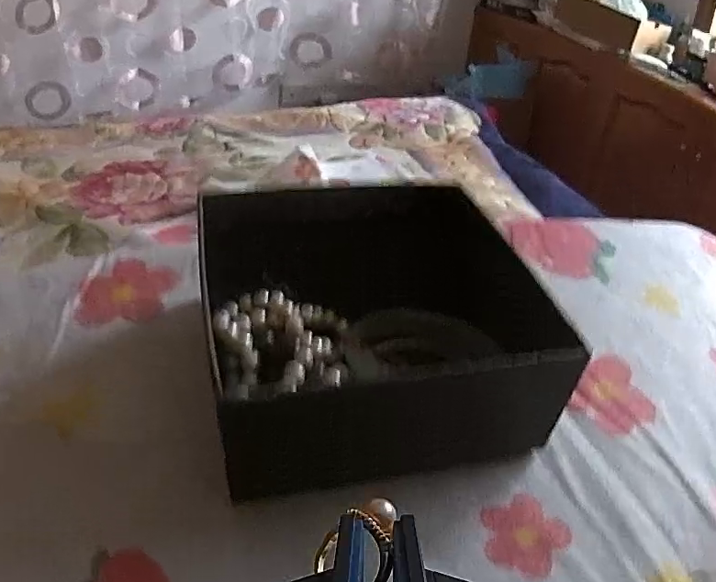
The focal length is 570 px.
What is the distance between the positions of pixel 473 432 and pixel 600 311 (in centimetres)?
15.4

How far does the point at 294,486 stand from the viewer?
0.598ft

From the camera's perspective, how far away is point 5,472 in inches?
7.07

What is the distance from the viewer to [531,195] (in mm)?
1077

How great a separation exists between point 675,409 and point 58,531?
27.6cm

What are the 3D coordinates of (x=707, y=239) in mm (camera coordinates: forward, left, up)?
(416, -295, 56)

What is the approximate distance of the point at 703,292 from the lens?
0.34m

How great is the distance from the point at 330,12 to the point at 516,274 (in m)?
1.90

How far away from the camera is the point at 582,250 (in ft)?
1.17

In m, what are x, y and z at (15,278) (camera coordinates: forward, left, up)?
(0.276, 0.192, 0.015)

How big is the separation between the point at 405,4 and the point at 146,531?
2.08 metres

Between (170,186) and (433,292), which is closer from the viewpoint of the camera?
(433,292)

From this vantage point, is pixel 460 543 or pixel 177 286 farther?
pixel 177 286

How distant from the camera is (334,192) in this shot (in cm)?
25.8

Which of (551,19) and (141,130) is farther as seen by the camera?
(551,19)

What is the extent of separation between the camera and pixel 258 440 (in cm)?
16.2

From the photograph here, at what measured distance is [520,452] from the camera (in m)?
0.21

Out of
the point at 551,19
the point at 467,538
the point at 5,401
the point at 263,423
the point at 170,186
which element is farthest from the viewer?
the point at 551,19

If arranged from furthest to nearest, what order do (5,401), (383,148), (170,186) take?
(383,148), (170,186), (5,401)

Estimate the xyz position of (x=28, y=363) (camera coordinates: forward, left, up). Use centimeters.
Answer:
(22.6, 15.1, -2.7)

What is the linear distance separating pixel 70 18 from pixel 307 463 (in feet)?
6.19

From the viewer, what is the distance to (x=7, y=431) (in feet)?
0.64

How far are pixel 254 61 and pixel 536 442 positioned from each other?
1.93m
